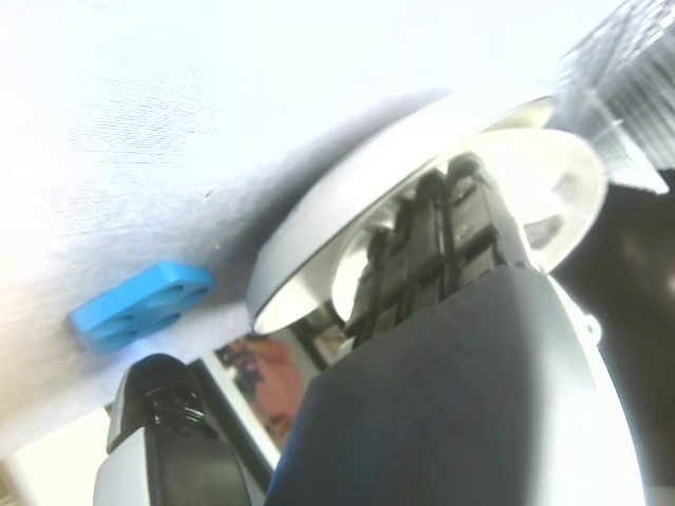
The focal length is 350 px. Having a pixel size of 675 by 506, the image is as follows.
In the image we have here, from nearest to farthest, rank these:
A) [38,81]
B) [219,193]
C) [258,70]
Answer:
[38,81] < [258,70] < [219,193]

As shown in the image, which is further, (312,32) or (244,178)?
(244,178)

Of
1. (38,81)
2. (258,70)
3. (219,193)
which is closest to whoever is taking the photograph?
(38,81)

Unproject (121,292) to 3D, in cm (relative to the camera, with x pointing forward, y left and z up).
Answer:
(10.5, 7.2, -0.7)

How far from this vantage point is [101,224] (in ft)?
0.256

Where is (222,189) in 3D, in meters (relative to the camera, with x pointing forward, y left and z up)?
(0.097, 0.039, 0.022)

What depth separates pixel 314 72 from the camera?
0.081 metres

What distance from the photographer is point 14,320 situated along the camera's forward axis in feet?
0.284

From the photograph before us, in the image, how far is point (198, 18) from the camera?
5.4 centimetres

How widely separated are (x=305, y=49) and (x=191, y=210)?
5.1 cm

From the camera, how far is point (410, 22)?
0.296ft

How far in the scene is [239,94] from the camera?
73mm

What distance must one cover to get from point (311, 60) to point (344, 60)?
0.011 metres

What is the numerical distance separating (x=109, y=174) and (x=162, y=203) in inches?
0.72

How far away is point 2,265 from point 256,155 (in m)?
0.059

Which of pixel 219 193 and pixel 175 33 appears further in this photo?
pixel 219 193

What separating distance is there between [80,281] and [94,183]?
38 mm

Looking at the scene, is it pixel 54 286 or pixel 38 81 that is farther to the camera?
pixel 54 286

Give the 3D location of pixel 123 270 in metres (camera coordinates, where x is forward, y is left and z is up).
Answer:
(0.100, 0.068, 0.000)

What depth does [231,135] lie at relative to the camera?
8.1 cm

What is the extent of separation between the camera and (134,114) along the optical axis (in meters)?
0.061

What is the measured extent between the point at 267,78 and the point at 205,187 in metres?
0.033

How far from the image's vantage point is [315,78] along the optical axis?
8.4 cm
